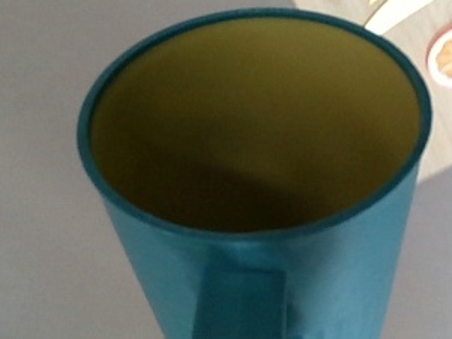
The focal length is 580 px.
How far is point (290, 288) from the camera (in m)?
0.124
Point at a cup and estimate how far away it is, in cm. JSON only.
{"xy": [251, 140], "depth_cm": 18.4}
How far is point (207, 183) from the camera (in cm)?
18.9
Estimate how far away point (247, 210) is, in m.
0.201
